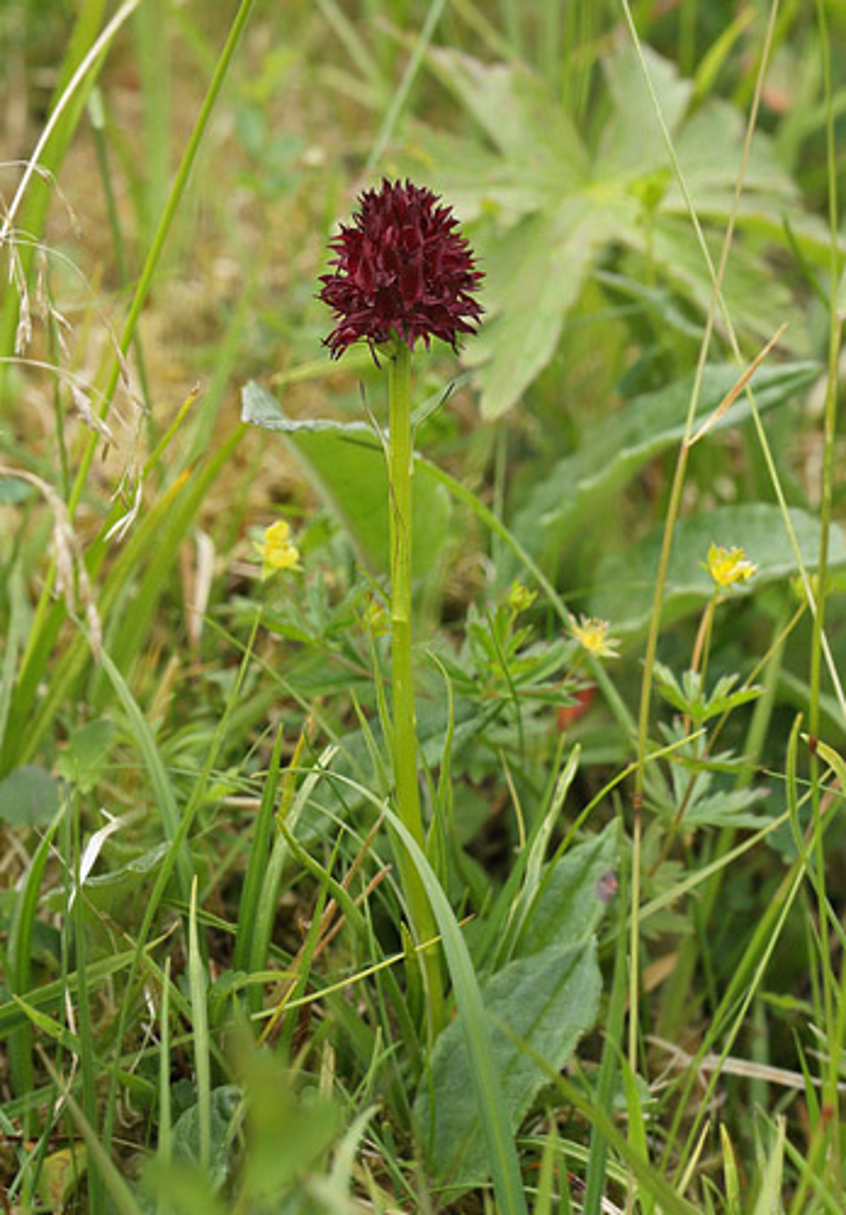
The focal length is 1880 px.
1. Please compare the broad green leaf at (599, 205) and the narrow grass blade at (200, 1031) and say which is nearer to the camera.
narrow grass blade
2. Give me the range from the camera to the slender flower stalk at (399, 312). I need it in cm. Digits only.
23.3
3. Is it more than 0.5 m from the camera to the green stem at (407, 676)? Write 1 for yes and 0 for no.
0
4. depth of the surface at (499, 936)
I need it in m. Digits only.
0.276
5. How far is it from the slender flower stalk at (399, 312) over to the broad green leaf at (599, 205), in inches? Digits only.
6.2
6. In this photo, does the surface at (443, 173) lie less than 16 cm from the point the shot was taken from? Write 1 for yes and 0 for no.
0
